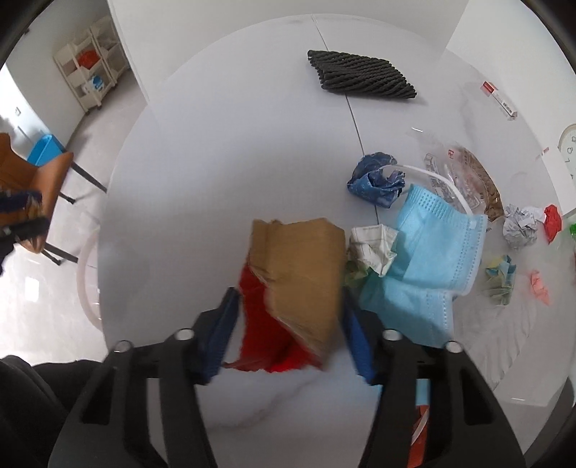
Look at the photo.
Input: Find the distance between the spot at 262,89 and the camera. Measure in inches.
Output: 8.2 in
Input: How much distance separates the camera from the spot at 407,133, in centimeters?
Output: 20.4 cm
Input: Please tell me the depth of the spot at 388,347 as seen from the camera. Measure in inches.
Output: 2.7 in
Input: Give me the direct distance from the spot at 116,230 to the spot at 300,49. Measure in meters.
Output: 0.341 m
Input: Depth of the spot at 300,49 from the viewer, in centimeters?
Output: 25.2 cm
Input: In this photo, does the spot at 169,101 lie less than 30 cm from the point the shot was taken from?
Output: Yes
